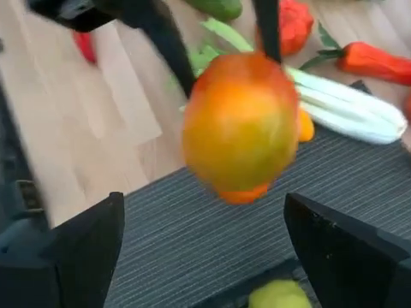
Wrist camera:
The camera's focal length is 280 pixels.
Question: Depth comparison between the surface at (318, 249) and the yellow-green fruit at (279, 294): which is farther?
Answer: the yellow-green fruit at (279, 294)

Question: For this image, determine the depth of the surface at (339, 234).
Answer: about 79 millimeters

Question: In this photo, does the surface at (111, 27) lie less than 800 millimeters from the point the shot was taken from? True or false?
Answer: true

Question: Find the distance between the surface at (390, 79) and the camera.
Answer: about 433 millimeters

Question: Compute the depth of the surface at (30, 228) in camera coordinates.
Answer: about 360 millimeters

